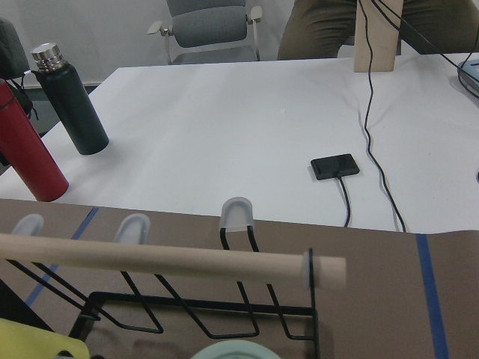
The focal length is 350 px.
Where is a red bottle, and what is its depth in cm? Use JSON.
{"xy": [22, 147], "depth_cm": 59.2}
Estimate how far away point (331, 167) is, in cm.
60.9
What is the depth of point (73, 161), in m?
0.757
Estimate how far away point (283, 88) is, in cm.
87.0
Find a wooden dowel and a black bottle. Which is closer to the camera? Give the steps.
Wooden dowel: at (160, 259), depth ≈ 17.0 cm
Black bottle: at (57, 76), depth ≈ 65.4 cm
Comparison: 17.0 < 65.4
Closer to the camera: wooden dowel
